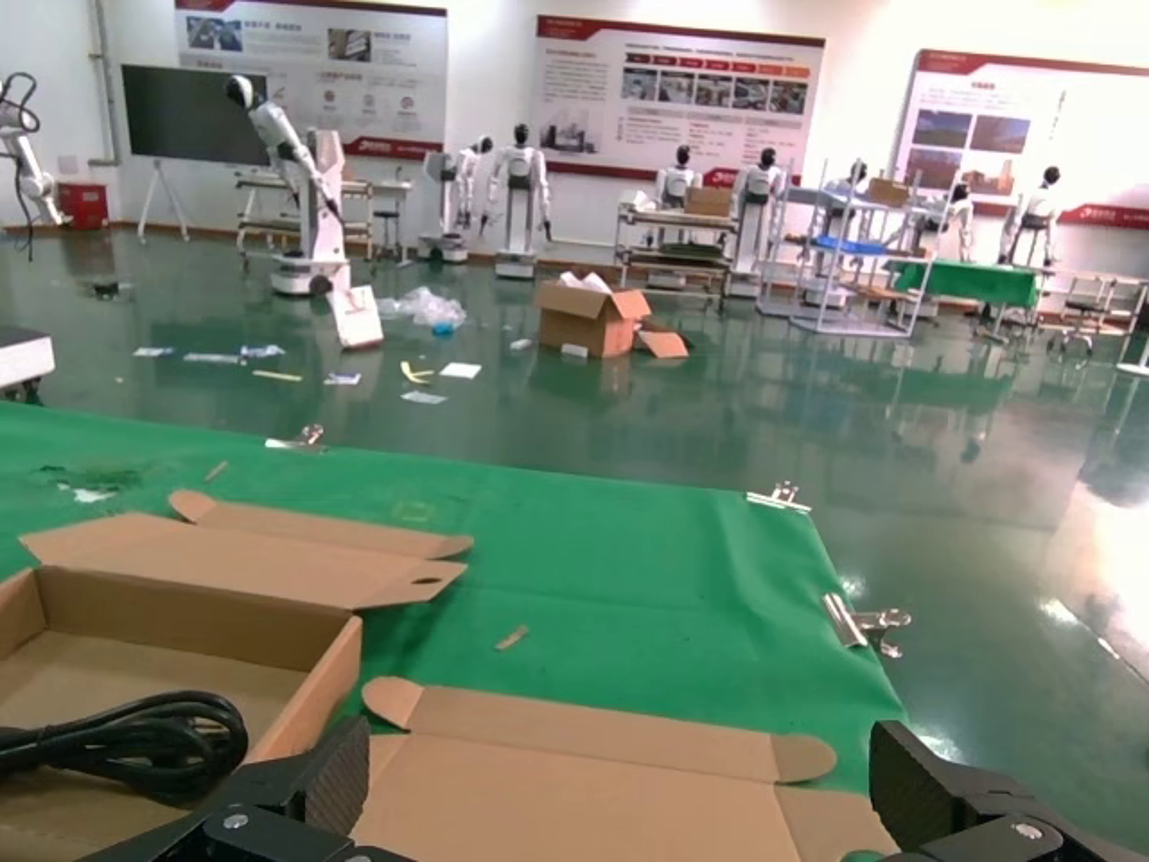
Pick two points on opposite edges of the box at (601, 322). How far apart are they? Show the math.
Actual size ≈ 60.3 cm
Edges: (540, 315), (635, 326)
Apparent size = √((635 - 540)² + (326 - 315)²) = 96 px
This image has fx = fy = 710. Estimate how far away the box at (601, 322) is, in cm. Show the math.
Depth = focal length · actual size / apparent size = 710 · 60.3 / 96 = 446.0 cm
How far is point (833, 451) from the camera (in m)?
3.236
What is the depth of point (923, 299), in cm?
590.3
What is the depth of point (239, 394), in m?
3.247
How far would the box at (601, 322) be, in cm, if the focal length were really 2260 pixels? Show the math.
Depth = focal length · actual size / apparent size = 2260 · 60.3 / 96 = 1419.6 cm
